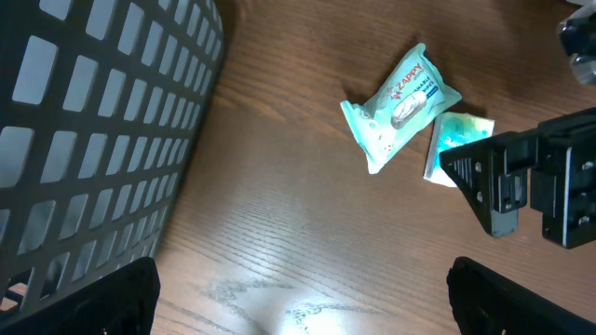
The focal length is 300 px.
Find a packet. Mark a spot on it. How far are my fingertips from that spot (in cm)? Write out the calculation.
Where the fingertips would meet: at (298, 275), depth ≈ 9.5 cm
Packet: at (414, 97), depth ≈ 29.8 cm
Ahead = object depth - fingertip depth = 29.8 - 9.5 = 20.3 cm
Right of the fingertips ≈ 11.3 cm
Down from the fingertips ≈ -10.4 cm
Total distance = √(ahead² + right² + down²) = √(20.3² + 11.3² + (-10.4)²) = 25.5 cm
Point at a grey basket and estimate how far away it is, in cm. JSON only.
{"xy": [110, 61], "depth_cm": 15.7}
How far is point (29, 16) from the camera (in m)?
0.106
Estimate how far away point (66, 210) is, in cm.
16.2
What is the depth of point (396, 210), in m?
0.341
